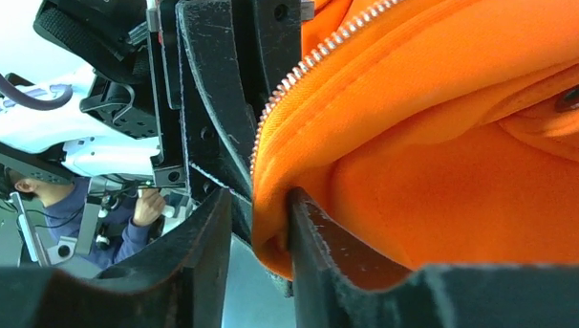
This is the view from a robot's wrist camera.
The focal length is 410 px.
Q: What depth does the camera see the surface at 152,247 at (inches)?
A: 3.6 in
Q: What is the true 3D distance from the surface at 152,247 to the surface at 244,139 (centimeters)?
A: 8.3 cm
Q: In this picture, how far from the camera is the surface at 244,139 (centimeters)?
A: 16.7 cm
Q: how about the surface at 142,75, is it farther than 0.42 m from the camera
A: no
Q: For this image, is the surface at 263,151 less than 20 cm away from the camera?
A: yes
